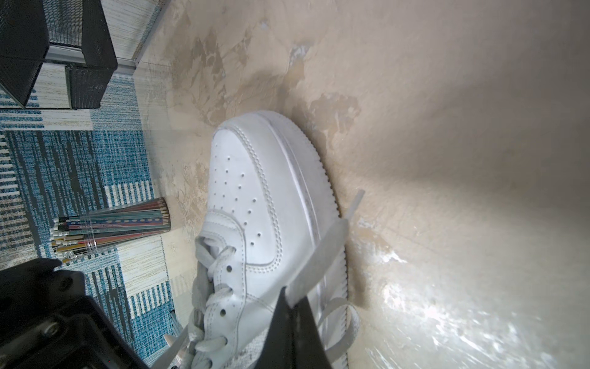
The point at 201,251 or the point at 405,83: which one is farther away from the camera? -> point at 201,251
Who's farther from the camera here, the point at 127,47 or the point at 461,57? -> point at 127,47
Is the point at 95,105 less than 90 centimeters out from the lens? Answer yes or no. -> yes
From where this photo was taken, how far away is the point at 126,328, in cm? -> 63.2
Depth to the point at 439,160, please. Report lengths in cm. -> 10.1
